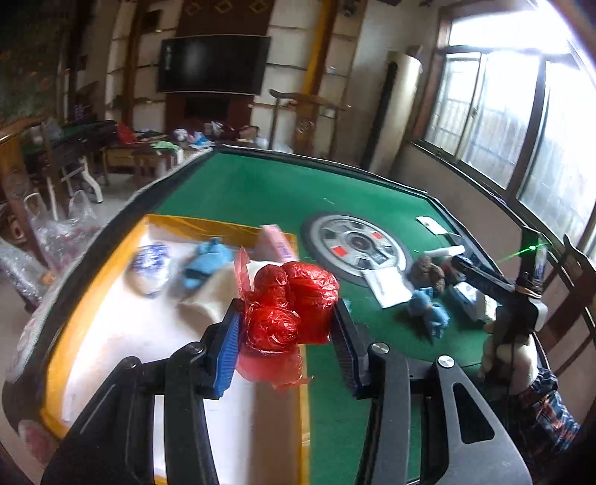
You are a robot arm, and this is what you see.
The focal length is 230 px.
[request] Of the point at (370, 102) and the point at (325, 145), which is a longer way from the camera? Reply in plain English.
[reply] Farther: the point at (325, 145)
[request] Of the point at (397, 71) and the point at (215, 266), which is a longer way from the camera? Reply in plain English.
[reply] Farther: the point at (397, 71)
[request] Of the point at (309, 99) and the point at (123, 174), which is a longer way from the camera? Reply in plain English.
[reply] Farther: the point at (123, 174)
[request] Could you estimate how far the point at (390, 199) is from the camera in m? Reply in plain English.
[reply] Around 0.65 meters.
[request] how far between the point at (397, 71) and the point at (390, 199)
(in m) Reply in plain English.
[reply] Around 1.75 meters.
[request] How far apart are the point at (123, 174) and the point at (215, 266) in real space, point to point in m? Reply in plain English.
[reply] Somewhere around 2.64 meters.
